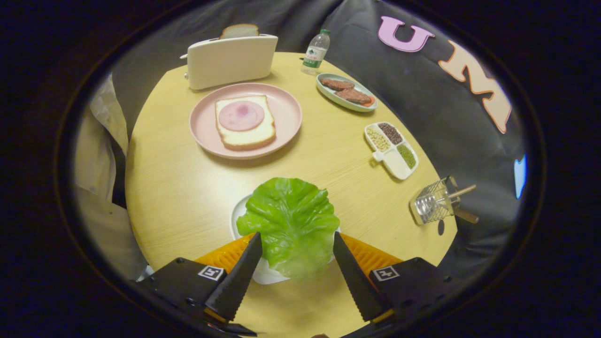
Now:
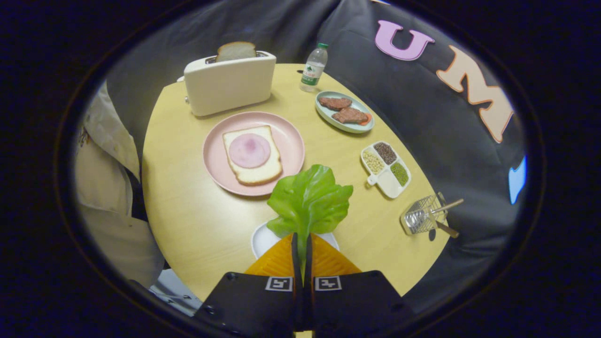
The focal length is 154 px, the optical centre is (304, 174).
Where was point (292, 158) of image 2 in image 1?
[288, 125]
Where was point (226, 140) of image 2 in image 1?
[218, 106]
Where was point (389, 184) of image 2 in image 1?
[397, 164]
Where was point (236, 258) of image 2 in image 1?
[208, 239]
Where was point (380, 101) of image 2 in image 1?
[383, 89]
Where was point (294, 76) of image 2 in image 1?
[296, 61]
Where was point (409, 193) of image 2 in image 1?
[418, 177]
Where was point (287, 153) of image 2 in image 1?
[282, 120]
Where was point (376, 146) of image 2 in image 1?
[381, 126]
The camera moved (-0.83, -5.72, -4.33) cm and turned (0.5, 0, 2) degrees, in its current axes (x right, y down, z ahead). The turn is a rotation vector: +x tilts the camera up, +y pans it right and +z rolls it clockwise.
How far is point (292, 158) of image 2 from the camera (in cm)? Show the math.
Same point in image 1: (288, 125)
Lens distortion: too large to triangulate
Estimated depth ≈ 29.3 cm
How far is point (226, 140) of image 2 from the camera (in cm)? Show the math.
Same point in image 1: (218, 106)
Lens distortion: too large to triangulate
Estimated depth ≈ 25.8 cm
